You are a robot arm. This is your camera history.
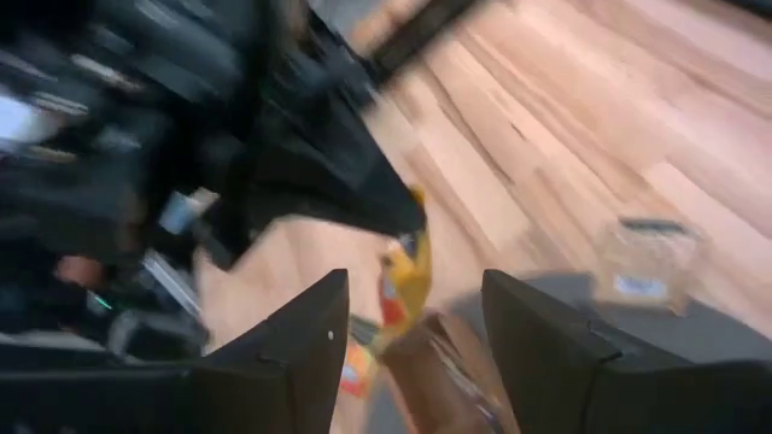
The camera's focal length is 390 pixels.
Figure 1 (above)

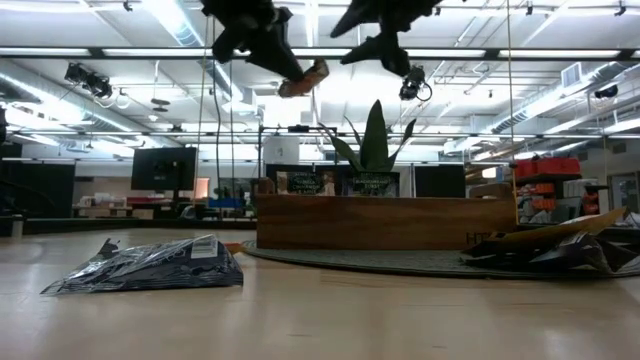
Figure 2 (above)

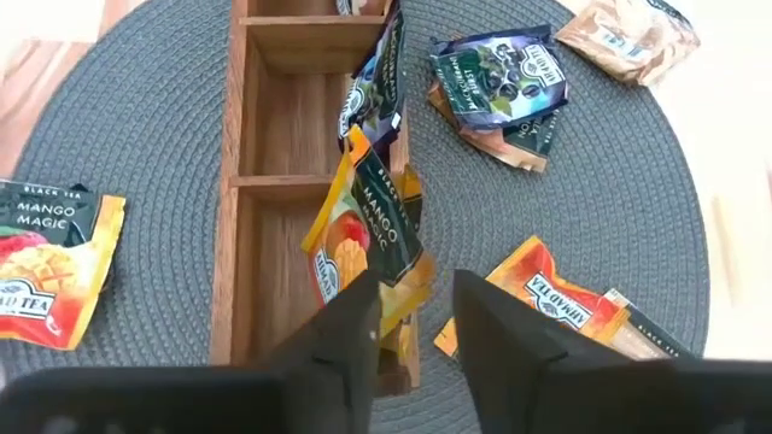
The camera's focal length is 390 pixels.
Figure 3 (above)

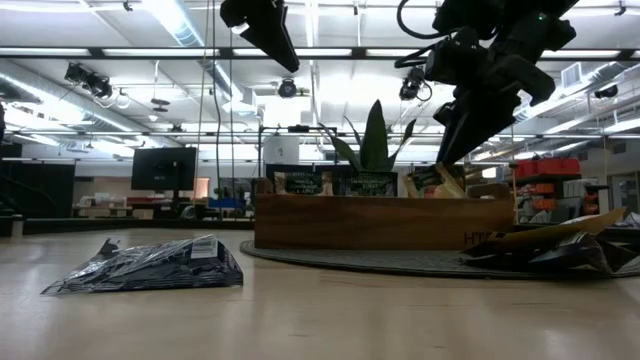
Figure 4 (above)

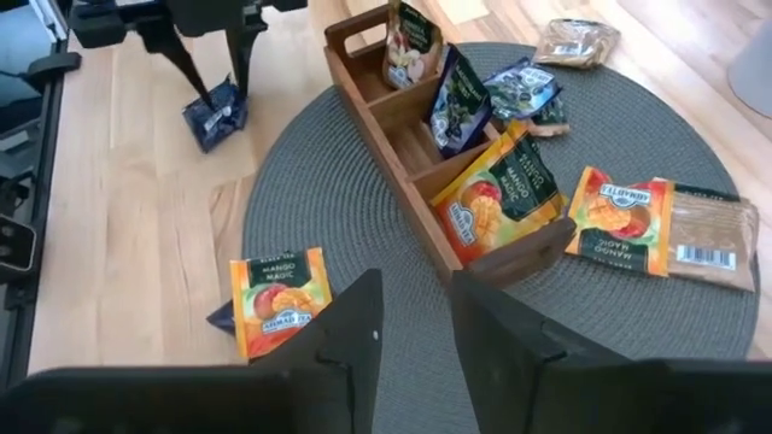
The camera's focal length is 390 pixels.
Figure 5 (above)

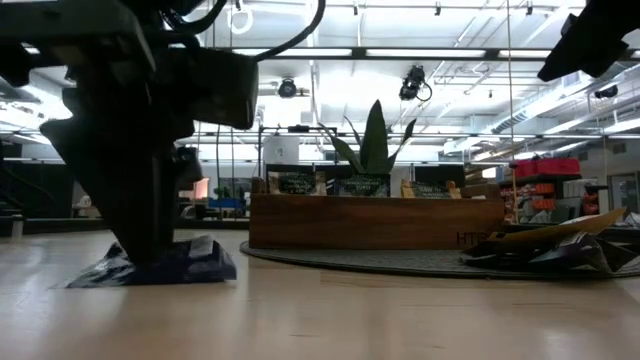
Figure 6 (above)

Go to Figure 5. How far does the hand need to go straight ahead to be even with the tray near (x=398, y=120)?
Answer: 23.4 centimeters
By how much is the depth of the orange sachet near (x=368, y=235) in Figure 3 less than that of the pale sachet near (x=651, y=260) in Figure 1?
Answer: 16.7 centimeters
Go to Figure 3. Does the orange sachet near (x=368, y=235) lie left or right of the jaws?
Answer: left
